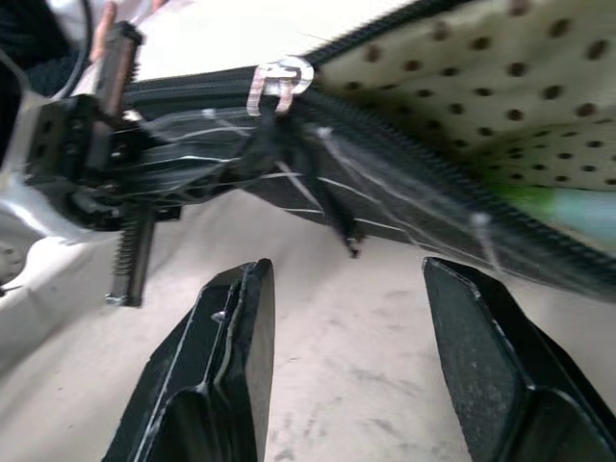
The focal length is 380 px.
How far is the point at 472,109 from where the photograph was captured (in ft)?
0.257

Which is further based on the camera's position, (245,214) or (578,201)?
(245,214)

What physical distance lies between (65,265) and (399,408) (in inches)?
10.77

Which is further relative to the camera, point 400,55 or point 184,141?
point 184,141

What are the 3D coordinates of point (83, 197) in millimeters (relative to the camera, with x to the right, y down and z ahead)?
(-90, -13, 155)

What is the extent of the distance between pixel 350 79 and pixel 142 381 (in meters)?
0.069

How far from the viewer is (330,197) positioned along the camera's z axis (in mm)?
114

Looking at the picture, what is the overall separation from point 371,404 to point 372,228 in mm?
71

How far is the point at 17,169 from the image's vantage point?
14.1cm

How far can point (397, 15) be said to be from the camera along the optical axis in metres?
0.070

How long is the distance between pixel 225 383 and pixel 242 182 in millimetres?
85

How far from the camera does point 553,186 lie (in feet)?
0.305

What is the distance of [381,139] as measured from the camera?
0.247 feet

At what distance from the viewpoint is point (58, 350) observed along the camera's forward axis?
0.245 metres

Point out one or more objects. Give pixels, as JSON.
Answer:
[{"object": "light-green highlighter", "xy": [550, 204]}]

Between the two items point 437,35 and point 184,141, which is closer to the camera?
point 437,35

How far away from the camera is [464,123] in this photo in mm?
82

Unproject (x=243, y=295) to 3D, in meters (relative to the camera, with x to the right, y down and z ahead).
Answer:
(-0.011, 0.012, 0.073)
